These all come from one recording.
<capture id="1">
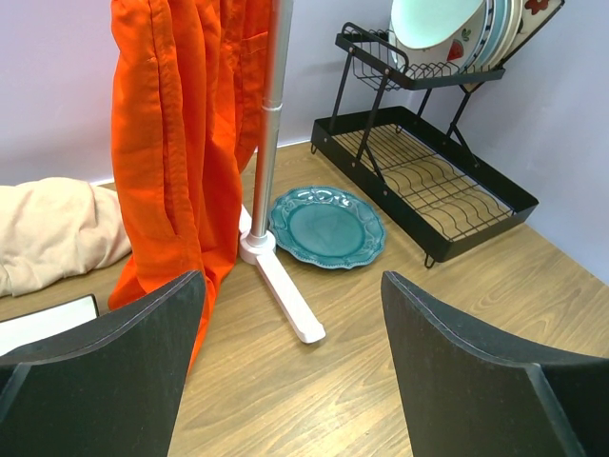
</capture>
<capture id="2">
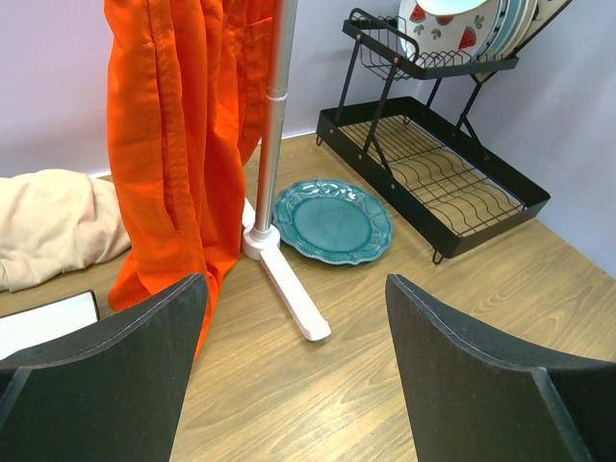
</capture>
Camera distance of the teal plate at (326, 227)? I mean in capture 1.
The distance between the lens and the teal plate at (326, 227) is 65.8 cm.

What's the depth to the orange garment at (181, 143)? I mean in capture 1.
The orange garment at (181, 143) is at a depth of 26.3 cm.

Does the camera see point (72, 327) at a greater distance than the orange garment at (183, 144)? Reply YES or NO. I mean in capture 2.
YES

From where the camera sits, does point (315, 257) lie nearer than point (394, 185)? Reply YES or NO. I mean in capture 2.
YES

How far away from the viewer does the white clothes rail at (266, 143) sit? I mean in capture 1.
The white clothes rail at (266, 143) lies at roughly 44.9 cm from the camera.

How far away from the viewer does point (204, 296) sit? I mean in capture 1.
The distance between the lens and point (204, 296) is 15.3 cm.

